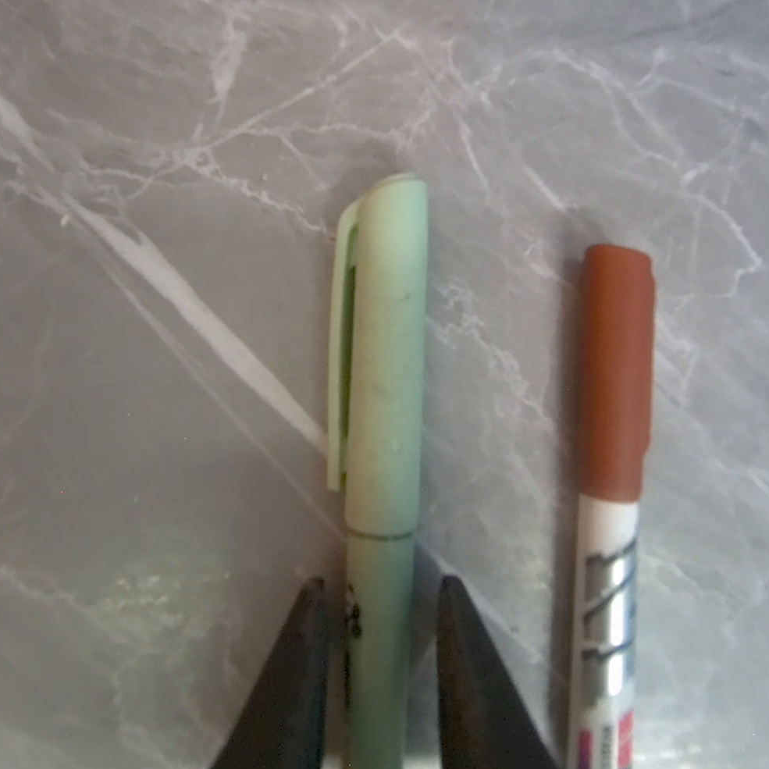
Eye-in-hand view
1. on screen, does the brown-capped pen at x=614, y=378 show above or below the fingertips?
above
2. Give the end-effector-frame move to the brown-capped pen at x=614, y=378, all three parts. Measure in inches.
1.6 right, then 1.4 up, then 0.6 forward
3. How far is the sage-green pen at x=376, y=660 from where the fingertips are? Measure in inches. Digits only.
0.4
